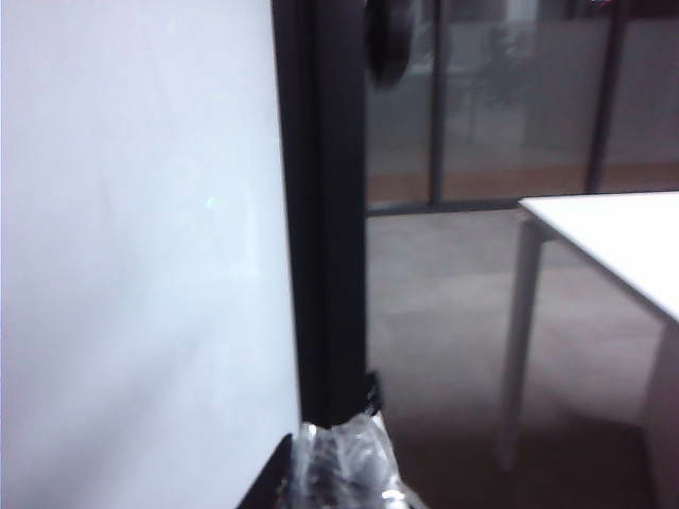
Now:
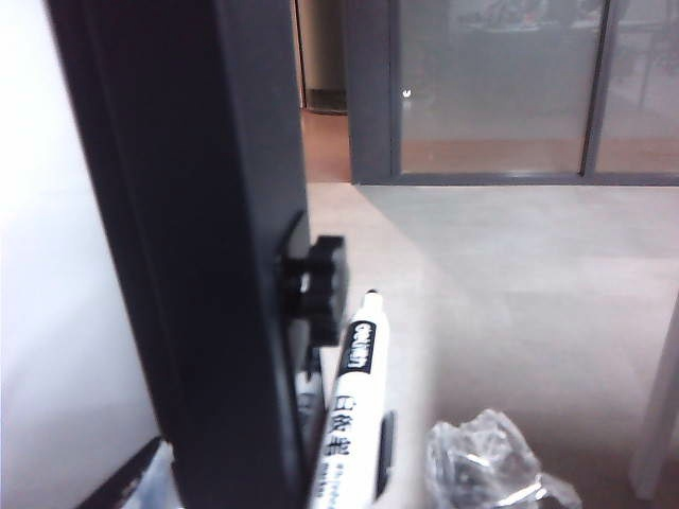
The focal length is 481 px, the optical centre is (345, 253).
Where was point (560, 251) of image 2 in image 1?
[423, 273]
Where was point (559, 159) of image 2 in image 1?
[412, 191]
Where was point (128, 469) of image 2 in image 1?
on the gripper
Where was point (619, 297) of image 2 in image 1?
[471, 308]
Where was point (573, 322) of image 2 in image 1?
[439, 334]
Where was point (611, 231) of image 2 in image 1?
[459, 252]
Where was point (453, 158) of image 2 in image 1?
hidden
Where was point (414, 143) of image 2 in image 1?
hidden
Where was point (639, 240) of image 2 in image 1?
[480, 257]
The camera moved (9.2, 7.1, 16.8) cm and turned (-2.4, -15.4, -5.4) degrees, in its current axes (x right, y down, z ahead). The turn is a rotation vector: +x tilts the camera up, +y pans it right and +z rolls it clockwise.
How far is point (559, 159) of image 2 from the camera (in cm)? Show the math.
Match in image 1: (412, 191)
Lens distortion: small
Without the rotation = (412, 191) rotated by (2.4, 15.4, 5.4) degrees = (560, 178)
Shift in y = 178 - 159 = 19 px
Pixels from centre = 178 - 253 = -75 px
Depth = (focal length * move down - pixels from centre * move ahead) / shift = (481 * 7.1 - (-75) * 16.8) / 19 = (3415.1 - (-1260)) / 19 = 4675.1 / 19 = 246.1 cm
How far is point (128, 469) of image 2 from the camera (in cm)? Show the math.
Match in image 1: it moves with the camera, so can't triangulate
Depth by eye: about 8.6 cm
